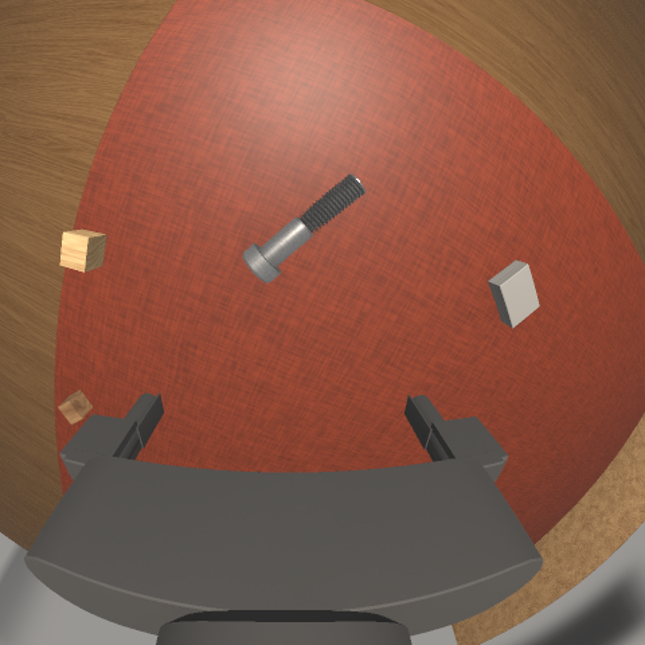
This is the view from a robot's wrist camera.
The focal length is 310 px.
In tool terms, how much left/right and up/down until the tool tip points at the cube at (75, 407), in meters? Format: JSON Positive means right and down.
Answer: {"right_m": -0.184, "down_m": 0.070}
In tool terms, how much left/right and up/down until the tool tip points at the block at (513, 293), in meters? Format: JSON Count right and down as positive.
Answer: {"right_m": 0.171, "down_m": -0.032}
In tool terms, how much left/right and up/down until the tool tip points at the bolt at (301, 229), in meters? Format: JSON Count right and down as positive.
Answer: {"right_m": 0.010, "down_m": -0.067}
In tool terms, how much left/right and up/down until the tool tip points at the cube at (82, 250), in meters? Format: JSON Use signs: + is right and down.
Answer: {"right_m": -0.135, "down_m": -0.062}
